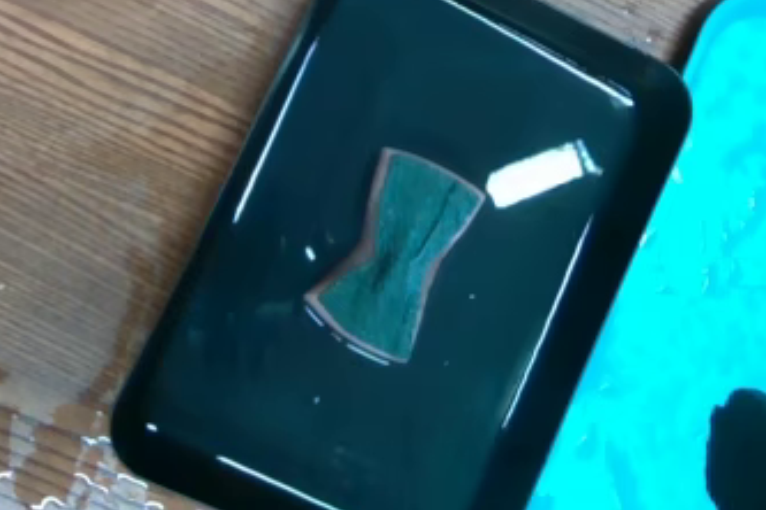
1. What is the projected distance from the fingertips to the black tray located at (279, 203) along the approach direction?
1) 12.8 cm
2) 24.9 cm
2) 24.9 cm
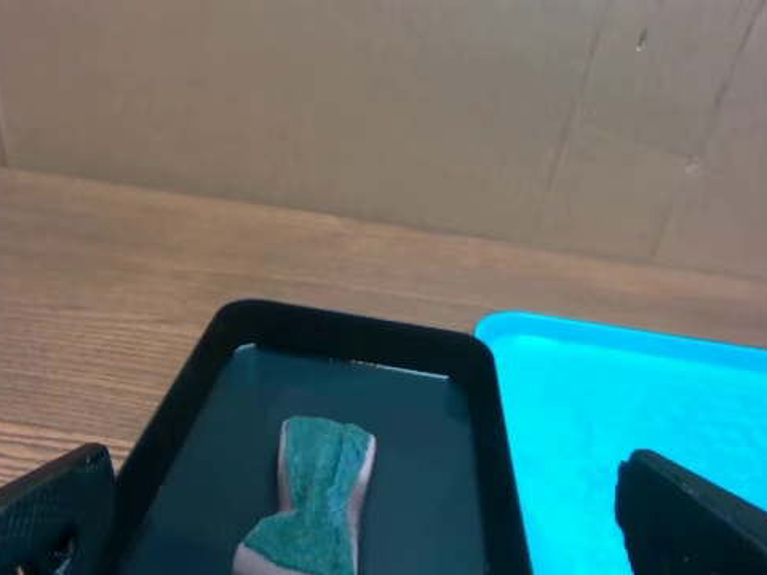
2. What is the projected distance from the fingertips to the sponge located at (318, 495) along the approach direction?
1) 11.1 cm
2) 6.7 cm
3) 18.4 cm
1) 11.1 cm
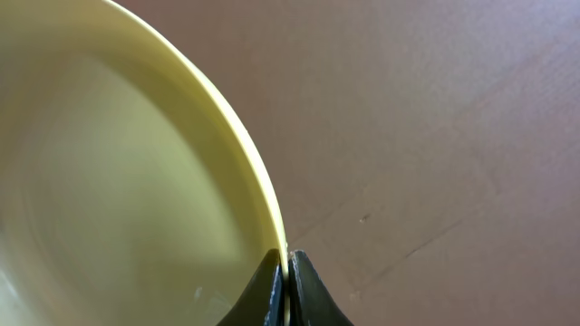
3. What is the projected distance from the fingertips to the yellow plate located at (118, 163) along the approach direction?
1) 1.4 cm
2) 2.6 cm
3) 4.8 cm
3) 4.8 cm
